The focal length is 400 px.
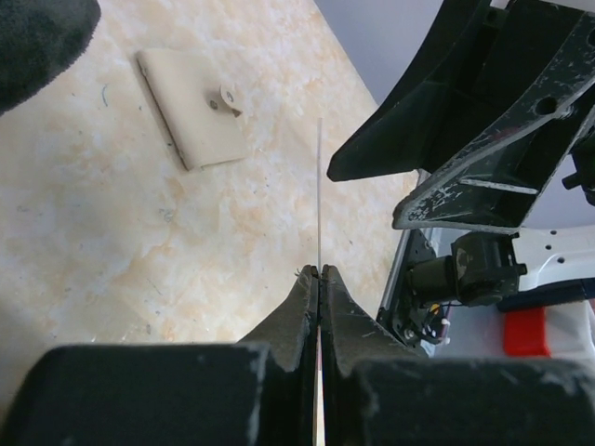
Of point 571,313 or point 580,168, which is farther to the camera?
point 571,313

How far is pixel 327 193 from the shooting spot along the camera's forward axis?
491 mm

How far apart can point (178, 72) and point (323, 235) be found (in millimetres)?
226

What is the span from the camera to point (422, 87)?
0.200 meters

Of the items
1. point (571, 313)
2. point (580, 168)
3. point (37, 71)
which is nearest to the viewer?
point (37, 71)

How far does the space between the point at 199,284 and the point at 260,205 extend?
0.109 metres

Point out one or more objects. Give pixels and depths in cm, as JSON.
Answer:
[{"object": "tan card holder", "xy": [193, 107], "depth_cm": 34.8}]

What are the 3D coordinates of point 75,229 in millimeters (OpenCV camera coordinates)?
(-143, 4, 267)

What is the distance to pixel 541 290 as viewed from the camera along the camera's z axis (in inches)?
30.42

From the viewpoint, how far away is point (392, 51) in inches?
26.59

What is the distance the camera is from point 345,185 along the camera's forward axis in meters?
0.525

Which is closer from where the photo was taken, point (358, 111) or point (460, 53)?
point (460, 53)

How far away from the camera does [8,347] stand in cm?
22.5

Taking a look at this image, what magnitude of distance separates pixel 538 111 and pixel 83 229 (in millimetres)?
270

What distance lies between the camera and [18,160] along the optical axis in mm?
253

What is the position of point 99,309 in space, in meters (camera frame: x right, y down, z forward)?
(-0.127, 0.056, 0.264)

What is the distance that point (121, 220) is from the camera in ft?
0.954

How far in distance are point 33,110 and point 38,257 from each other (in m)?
0.098
